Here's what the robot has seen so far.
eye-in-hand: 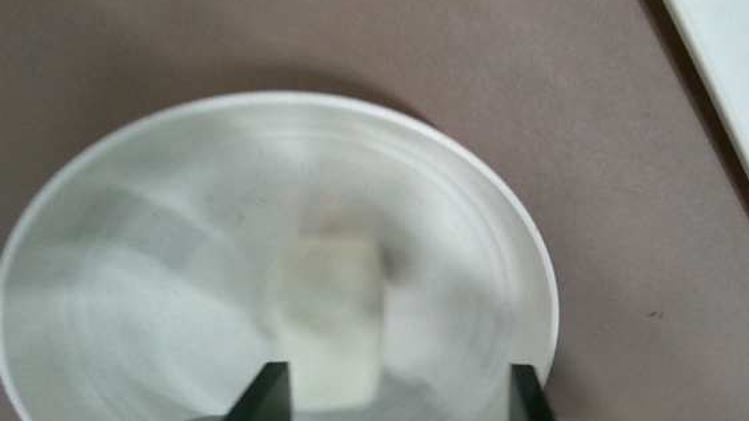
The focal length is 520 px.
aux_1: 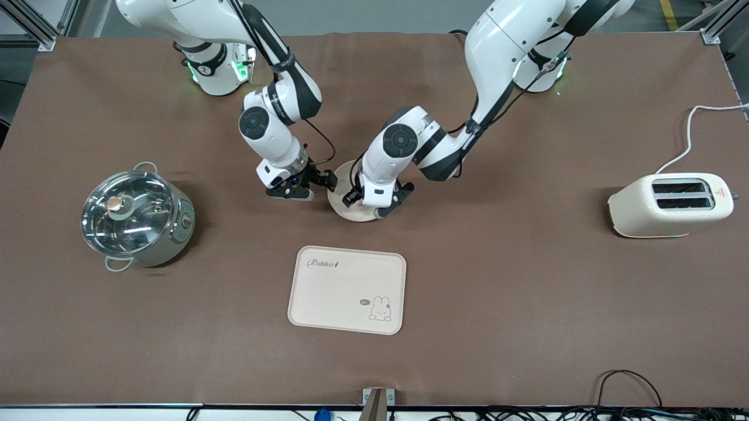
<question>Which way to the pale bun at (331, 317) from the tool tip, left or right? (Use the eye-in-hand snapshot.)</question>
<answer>Left.</answer>
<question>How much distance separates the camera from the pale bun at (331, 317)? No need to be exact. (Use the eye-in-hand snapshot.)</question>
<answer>18 cm.</answer>
